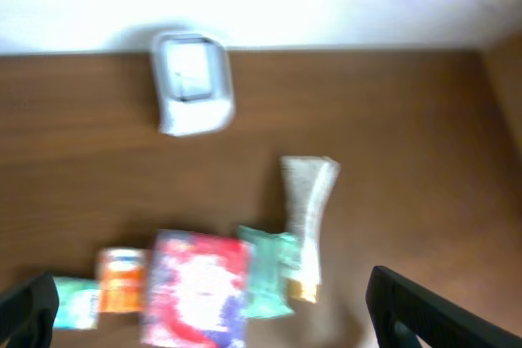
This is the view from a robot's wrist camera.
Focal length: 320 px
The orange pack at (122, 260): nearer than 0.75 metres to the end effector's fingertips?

Yes

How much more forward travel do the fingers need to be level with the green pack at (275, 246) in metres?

0.290 metres or so.

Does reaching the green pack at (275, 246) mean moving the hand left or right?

Easy: right.

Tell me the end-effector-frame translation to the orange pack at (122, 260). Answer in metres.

Go 0.116 metres left, 0.198 metres down and 0.235 metres forward.

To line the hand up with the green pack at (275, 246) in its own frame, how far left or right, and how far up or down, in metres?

In the tool frame, pointing the fingers straight at the green pack at (275, 246) calls for a shift of 0.087 metres right and 0.221 metres down.

